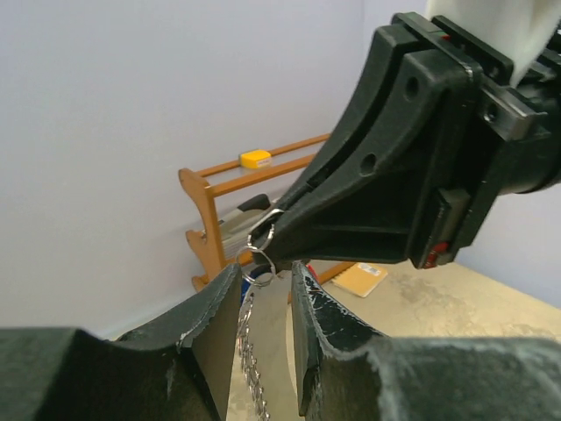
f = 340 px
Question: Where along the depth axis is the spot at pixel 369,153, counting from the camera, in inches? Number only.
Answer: 5

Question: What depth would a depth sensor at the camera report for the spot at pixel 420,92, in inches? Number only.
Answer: 4

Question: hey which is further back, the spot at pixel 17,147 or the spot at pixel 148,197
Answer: spot at pixel 148,197

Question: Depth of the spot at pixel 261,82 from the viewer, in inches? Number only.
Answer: 28

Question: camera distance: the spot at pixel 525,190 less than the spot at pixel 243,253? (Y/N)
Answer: Y

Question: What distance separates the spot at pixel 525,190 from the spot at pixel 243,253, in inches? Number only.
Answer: 19

